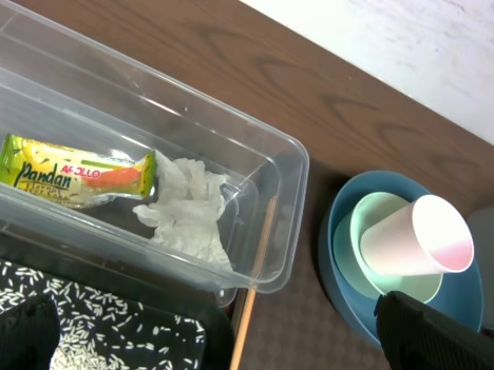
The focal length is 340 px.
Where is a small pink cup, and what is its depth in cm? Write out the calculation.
Position in the image: (418, 244)
Edges: (361, 239), (469, 232)
Size in pixels = sqrt((469 - 361)^2 + (239 - 232)^2) = 108 px
Real size ≈ 10.6 cm
Depth = focal length * real size / size in pixels = 340 * 10.6 / 108 = 33.4 cm
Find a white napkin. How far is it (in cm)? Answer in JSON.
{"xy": [184, 215], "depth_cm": 29.2}
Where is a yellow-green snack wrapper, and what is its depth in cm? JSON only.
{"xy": [76, 177], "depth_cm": 30.4}
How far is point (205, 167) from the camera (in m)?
0.349
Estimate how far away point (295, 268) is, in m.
0.358
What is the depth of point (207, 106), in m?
0.280
